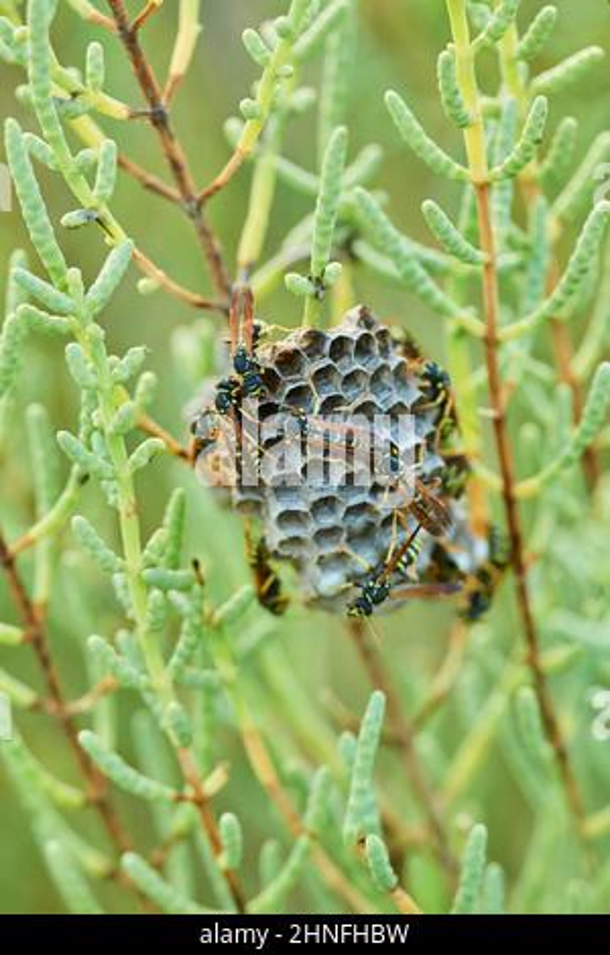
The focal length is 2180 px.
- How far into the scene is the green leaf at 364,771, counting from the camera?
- About 12.9 in from the camera.
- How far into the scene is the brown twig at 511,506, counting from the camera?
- About 14.6 in from the camera.
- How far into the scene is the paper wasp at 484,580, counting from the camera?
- About 15.0 in from the camera.
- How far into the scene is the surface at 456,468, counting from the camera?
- About 14.2 in from the camera.
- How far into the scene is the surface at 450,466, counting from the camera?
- About 14.2 in from the camera.
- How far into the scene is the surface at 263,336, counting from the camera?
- About 13.2 in from the camera.
